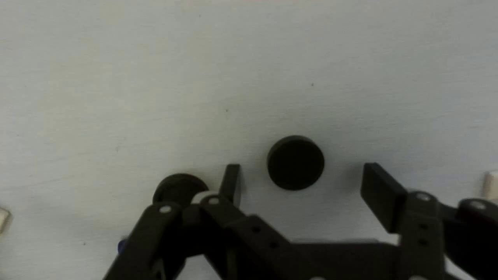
The range from the camera to the dark disc at (295, 163) is 15.3 cm.
The segment joining the spot at (330, 120) and the dark disc at (295, 163) has a length of 2.9 cm.
From the viewpoint of this photo, the spot at (330, 120) is 15.2 cm away.
Between the spot at (447, 103) and the spot at (390, 130), the distance is 3.2 cm.
